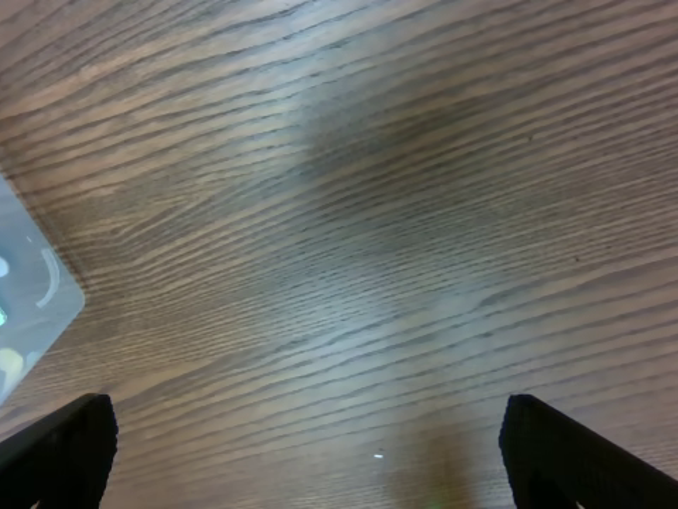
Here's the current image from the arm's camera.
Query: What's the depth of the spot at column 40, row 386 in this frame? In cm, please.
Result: 28.0 centimeters
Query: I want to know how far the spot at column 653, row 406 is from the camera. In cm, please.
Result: 25.5 centimeters
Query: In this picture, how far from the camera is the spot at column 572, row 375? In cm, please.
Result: 25.0 centimeters
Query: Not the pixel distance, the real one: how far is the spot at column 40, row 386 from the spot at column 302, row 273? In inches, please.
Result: 7.7 inches
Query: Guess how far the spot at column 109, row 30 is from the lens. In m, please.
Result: 0.189 meters
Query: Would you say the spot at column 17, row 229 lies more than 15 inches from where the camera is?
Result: no
